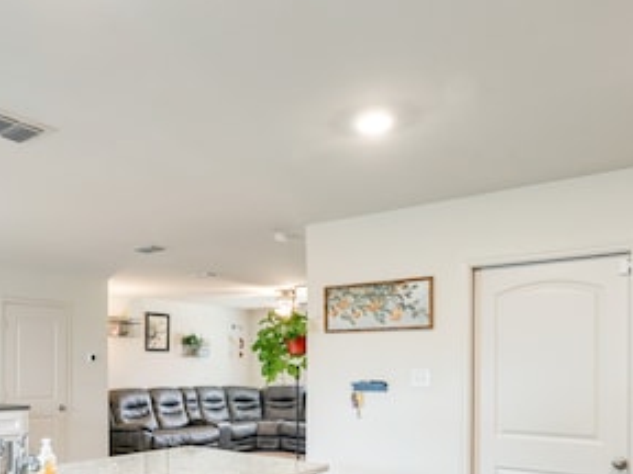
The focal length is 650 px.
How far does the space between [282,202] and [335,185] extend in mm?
445

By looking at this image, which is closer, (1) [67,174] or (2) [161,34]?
(2) [161,34]

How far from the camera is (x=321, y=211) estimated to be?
425 cm

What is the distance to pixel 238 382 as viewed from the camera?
1091 centimetres

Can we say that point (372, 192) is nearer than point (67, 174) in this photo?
No

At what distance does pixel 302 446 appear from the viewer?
29.2 ft

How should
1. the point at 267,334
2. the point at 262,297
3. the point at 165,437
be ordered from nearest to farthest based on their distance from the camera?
1. the point at 267,334
2. the point at 165,437
3. the point at 262,297

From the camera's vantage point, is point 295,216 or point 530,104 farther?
point 295,216

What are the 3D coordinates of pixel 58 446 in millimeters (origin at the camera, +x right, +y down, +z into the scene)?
(-2665, 2168, 6148)

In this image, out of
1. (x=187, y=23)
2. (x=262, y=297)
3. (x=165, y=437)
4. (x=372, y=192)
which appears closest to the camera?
(x=187, y=23)

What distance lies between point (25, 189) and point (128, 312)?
5.78 m

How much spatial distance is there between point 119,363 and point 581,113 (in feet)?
24.0

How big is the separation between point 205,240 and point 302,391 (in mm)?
5424

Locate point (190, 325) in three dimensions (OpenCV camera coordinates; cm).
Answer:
(-202, 141, 998)

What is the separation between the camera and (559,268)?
3773 millimetres

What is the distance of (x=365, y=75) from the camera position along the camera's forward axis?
232cm

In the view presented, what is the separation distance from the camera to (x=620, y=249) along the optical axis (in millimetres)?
3577

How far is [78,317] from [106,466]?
4077mm

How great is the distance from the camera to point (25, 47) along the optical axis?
6.38ft

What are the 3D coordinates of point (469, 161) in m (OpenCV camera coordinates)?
(0.69, -0.34, 3.36)

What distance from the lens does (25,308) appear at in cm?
605

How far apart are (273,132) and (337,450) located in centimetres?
235

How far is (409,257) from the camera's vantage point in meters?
4.19
